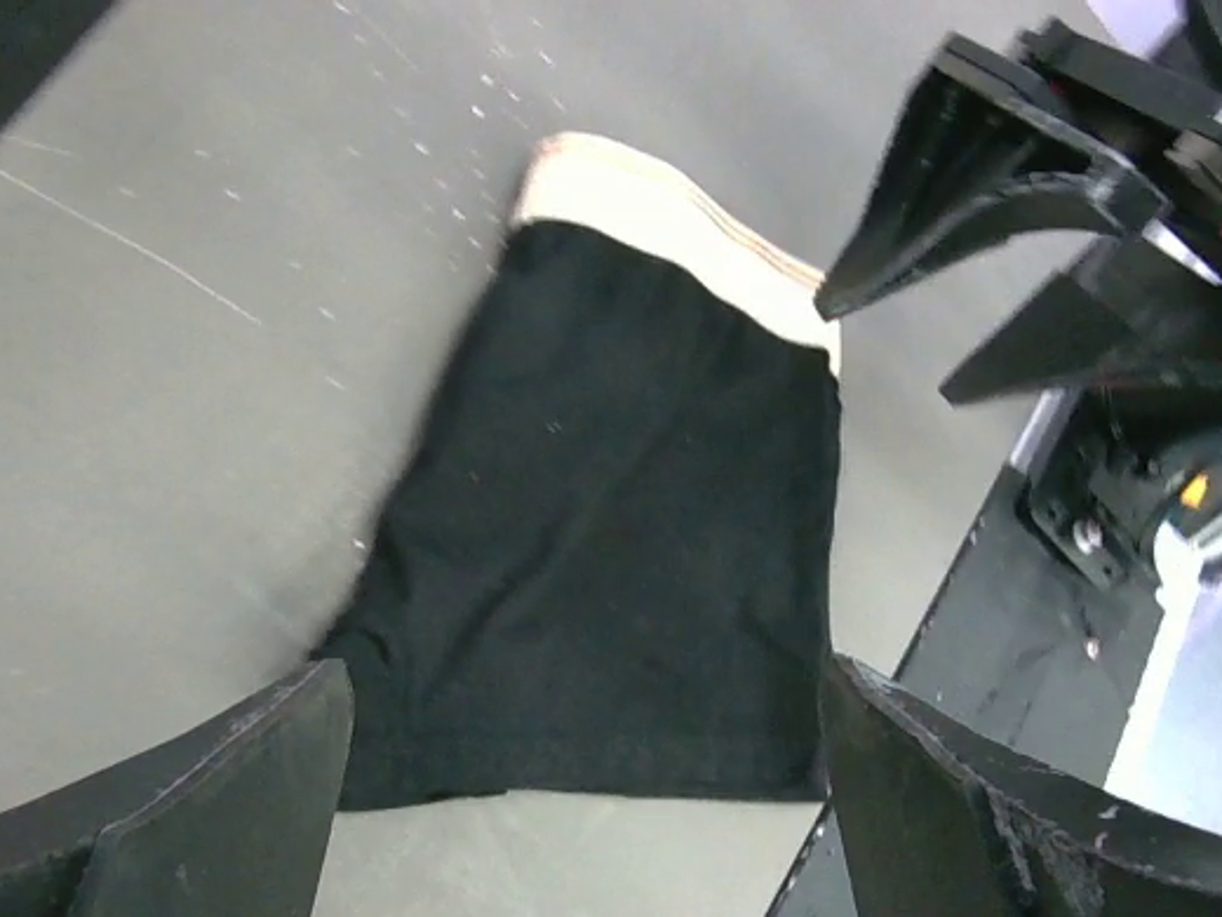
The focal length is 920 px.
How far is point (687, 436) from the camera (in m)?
0.347
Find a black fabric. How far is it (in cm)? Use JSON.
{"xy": [591, 605], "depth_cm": 31.8}
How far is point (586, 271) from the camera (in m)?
0.320
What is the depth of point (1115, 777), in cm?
40.5
